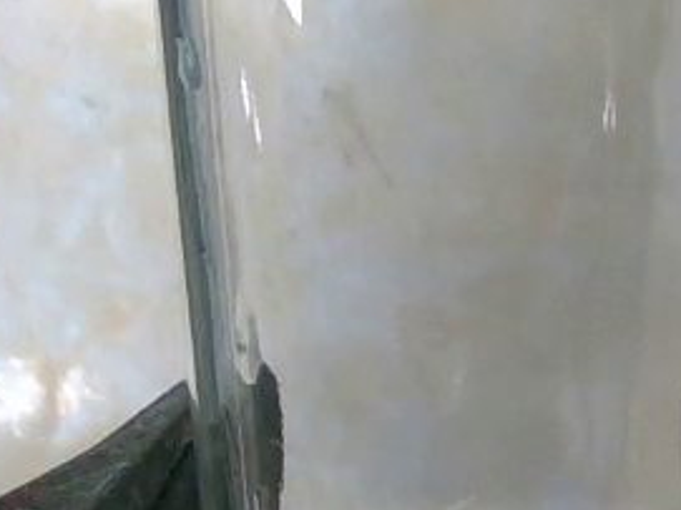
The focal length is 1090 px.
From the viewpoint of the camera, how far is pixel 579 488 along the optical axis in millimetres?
110

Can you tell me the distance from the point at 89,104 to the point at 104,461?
0.19 meters

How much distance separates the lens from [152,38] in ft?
0.93

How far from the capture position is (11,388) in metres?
0.29

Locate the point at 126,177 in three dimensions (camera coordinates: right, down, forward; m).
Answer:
(-0.053, -0.020, 0.288)

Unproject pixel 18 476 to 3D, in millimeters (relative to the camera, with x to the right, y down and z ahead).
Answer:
(-82, 57, 297)

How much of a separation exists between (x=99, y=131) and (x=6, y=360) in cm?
6.3

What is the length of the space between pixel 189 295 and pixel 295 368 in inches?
7.29

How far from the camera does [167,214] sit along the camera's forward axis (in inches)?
11.35

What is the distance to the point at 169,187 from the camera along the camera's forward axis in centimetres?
28.8

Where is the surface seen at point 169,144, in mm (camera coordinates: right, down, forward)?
(-42, -28, 286)

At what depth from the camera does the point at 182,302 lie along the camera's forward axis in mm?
291

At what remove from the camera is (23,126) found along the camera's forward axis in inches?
11.29

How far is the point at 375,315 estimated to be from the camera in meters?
0.11

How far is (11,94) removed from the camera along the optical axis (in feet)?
0.94
